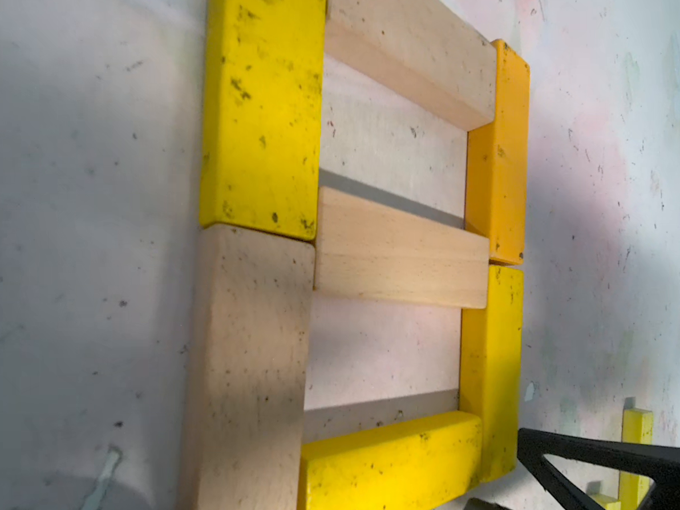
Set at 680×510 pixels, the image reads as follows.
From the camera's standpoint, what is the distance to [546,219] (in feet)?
0.753

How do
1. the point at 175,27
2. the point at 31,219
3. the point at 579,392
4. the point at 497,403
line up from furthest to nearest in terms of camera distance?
the point at 579,392
the point at 497,403
the point at 175,27
the point at 31,219

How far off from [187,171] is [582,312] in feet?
0.864

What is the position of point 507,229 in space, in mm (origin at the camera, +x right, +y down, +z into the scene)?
(77, -10, 175)

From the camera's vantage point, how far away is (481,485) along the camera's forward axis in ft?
0.581

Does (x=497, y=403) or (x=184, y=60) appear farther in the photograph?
(x=497, y=403)

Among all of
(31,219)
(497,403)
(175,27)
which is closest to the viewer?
(31,219)

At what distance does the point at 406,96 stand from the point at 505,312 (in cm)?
9.7

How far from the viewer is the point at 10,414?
0.080 meters

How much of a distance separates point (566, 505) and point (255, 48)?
210 millimetres

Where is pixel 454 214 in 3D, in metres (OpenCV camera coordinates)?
(0.052, -0.016, 0.176)

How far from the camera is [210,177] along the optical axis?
0.101 m

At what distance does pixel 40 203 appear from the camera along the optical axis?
87 millimetres

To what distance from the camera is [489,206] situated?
6.73 inches

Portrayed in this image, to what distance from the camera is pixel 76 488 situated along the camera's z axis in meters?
0.084

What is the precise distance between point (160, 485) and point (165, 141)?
0.270 ft

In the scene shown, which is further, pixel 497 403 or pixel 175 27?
pixel 497 403

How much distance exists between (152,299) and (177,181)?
0.029m

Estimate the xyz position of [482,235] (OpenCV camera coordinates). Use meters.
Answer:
(0.064, -0.007, 0.171)

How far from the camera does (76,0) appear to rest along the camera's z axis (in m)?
0.096

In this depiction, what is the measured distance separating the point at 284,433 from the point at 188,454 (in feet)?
0.080

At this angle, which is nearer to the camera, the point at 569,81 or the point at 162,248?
the point at 162,248

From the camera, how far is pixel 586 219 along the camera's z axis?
267 mm
